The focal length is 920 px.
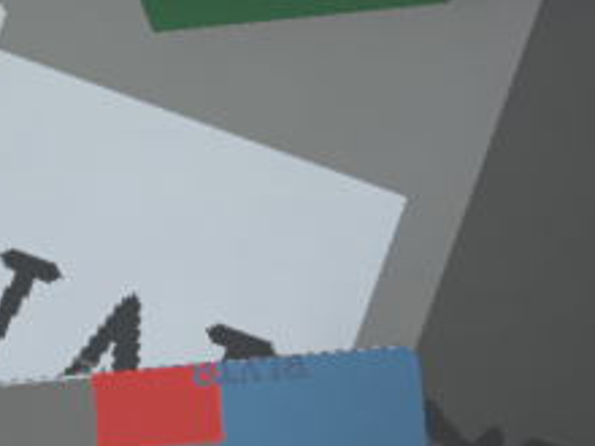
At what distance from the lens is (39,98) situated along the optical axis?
0.146 meters

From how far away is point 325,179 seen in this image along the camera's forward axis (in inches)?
5.88

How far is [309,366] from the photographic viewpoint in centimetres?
14.8

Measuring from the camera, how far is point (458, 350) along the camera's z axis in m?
0.151
